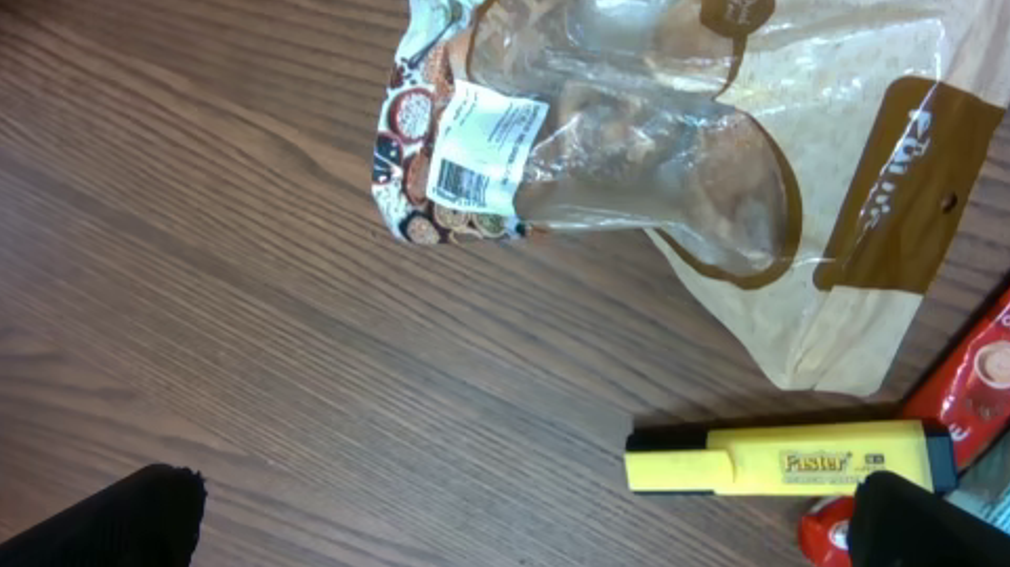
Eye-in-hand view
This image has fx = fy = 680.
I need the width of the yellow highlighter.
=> 2.5 centimetres
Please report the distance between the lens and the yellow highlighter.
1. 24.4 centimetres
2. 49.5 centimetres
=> 1
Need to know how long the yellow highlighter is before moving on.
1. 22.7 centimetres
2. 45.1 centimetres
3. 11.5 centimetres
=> 3
